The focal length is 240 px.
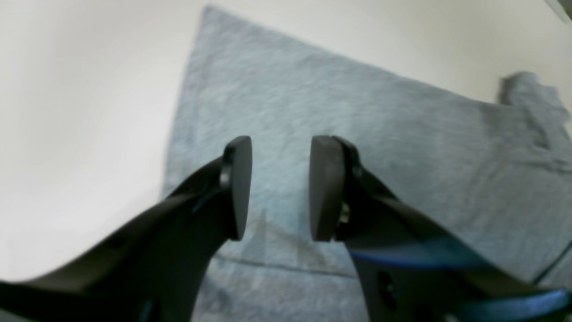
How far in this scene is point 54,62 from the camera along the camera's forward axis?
0.205 meters

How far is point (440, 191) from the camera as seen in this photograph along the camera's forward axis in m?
0.279

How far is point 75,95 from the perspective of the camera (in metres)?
0.206

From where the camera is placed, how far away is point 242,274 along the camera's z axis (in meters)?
0.218

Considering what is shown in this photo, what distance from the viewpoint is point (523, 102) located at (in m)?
0.331

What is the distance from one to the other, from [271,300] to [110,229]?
15.0cm

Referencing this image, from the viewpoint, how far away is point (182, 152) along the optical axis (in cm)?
21.8

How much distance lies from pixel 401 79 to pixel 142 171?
0.291 metres

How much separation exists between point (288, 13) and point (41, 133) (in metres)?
0.255

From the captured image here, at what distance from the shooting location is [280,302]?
222 millimetres

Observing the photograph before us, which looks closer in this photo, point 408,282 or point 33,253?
point 408,282

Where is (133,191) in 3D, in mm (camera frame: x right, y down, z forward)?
(-133, 23, 205)

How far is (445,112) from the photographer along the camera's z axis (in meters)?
0.296

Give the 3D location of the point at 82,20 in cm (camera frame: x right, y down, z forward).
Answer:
(-18.8, -12.8, 21.5)

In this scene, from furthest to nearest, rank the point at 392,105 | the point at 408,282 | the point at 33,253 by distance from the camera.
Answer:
the point at 392,105
the point at 33,253
the point at 408,282

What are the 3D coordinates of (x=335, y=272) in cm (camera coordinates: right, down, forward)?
(4.3, 10.6, 23.7)

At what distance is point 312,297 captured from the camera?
229mm

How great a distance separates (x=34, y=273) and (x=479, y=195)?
1.446 ft

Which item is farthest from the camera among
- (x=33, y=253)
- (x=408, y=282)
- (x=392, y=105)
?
(x=392, y=105)

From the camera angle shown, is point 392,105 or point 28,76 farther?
point 392,105

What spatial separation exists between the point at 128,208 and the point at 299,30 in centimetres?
24.1

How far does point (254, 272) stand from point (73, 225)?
0.497ft

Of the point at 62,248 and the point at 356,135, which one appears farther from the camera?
the point at 356,135
